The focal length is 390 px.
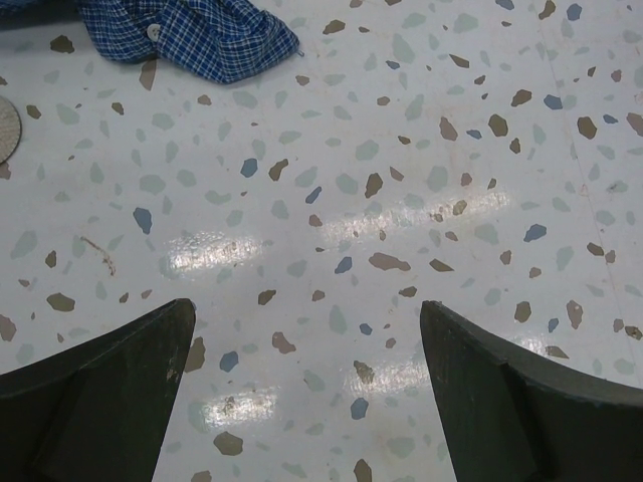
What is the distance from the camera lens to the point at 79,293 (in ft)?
0.94

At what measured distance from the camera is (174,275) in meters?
0.29

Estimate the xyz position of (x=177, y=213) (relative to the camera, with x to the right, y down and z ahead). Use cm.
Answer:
(-11.4, -2.3, 29.5)

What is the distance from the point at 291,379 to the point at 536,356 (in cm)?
21.8

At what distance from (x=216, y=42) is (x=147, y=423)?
0.25 meters

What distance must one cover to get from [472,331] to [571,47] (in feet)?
1.05

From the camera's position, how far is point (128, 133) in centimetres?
30.2

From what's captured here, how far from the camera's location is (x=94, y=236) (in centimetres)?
29.2

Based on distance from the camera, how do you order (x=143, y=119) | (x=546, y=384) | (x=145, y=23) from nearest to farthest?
1. (x=546, y=384)
2. (x=145, y=23)
3. (x=143, y=119)

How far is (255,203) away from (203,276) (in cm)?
6.7

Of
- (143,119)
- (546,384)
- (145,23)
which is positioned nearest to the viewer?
(546,384)

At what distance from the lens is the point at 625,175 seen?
30.4 cm

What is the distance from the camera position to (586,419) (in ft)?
0.18

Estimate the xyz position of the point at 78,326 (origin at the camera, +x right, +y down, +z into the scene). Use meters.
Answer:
(-0.183, 0.061, 0.285)

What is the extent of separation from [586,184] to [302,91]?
0.23 meters

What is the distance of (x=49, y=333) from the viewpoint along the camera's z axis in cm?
28.4

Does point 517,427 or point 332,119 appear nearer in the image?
point 517,427

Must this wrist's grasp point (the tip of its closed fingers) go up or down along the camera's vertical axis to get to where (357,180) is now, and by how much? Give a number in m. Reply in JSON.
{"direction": "up", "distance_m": 0.073}

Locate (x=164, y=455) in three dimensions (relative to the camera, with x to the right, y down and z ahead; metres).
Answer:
(-0.116, 0.150, 0.275)

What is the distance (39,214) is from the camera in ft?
0.96

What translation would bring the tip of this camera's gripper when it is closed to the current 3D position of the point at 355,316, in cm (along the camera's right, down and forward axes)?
(2.8, 2.9, 14.0)

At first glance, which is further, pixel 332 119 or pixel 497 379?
pixel 332 119

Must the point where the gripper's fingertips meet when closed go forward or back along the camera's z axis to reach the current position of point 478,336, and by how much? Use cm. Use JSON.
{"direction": "back", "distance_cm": 4.5}

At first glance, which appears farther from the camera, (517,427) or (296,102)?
(296,102)

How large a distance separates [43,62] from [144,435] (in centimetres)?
33.1

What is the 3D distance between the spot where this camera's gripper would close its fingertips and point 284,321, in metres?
0.14

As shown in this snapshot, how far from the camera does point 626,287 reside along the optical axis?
0.29m
